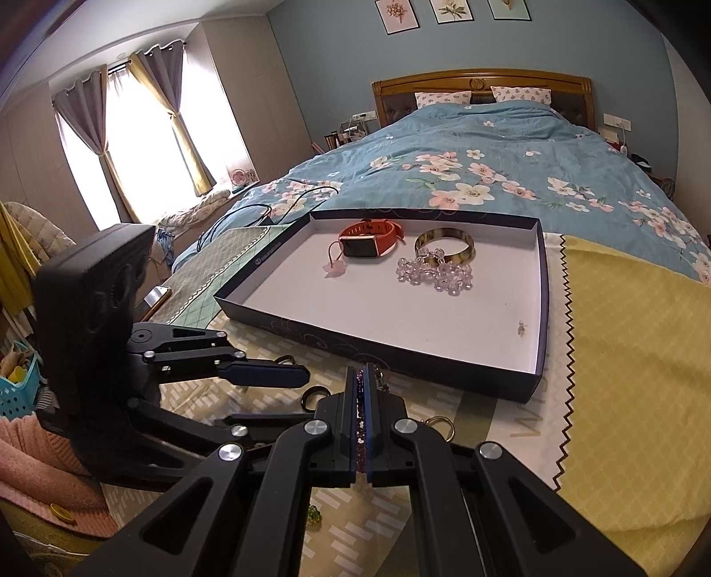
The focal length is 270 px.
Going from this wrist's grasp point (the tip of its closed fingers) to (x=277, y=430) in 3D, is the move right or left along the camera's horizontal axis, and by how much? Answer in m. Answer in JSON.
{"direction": "left", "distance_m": 0.043}

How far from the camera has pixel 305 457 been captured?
6.7 cm

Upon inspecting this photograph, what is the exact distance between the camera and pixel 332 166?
3.681 ft

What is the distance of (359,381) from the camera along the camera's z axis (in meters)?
0.110

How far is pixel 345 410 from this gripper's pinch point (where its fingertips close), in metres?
0.041

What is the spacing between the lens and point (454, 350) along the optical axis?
18.2 cm

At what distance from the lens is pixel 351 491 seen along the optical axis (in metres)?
0.129

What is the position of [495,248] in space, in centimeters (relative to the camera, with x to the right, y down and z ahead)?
(14.3, -6.1, 25.1)

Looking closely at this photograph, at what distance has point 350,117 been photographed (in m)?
2.200

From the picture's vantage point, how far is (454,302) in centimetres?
21.4

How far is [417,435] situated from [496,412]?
9.5cm

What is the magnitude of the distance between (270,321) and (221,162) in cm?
279.4

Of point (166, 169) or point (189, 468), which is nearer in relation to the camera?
point (189, 468)

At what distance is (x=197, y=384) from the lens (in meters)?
0.219

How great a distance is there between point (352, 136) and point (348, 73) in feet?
2.195

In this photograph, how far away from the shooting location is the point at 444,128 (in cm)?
104.6

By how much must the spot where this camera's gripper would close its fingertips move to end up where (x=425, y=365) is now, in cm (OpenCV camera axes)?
(4.0, -0.2, 2.7)

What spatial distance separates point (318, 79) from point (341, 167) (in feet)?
6.295

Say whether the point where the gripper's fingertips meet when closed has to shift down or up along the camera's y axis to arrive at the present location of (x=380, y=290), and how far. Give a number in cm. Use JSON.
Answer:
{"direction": "up", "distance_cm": 5.2}

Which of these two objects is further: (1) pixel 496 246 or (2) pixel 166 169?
(2) pixel 166 169

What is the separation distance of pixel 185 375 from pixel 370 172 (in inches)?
29.48

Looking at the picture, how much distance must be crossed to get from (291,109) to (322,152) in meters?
0.619

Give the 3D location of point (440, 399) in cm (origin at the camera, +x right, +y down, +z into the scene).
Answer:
(5.2, 5.7, 15.8)

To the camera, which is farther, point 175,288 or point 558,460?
point 175,288

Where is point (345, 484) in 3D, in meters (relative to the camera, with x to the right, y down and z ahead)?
(-0.004, 0.052, 0.068)

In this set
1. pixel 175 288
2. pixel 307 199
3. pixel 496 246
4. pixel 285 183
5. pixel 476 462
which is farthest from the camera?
pixel 285 183

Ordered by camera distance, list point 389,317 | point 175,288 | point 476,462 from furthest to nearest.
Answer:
point 175,288
point 389,317
point 476,462
